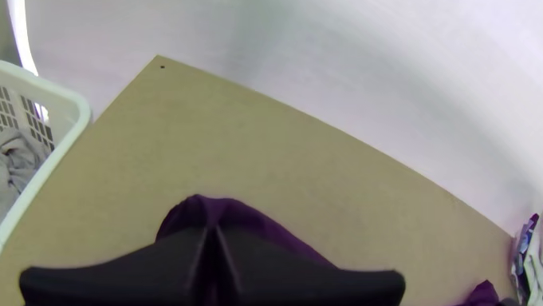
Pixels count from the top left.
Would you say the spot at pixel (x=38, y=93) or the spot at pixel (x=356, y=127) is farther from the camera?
The spot at pixel (x=356, y=127)
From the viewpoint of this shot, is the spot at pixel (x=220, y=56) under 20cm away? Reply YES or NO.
NO
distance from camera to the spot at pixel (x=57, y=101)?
About 30.1cm
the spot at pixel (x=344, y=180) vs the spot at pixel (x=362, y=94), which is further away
The spot at pixel (x=362, y=94)
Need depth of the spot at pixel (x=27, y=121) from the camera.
About 34.5cm
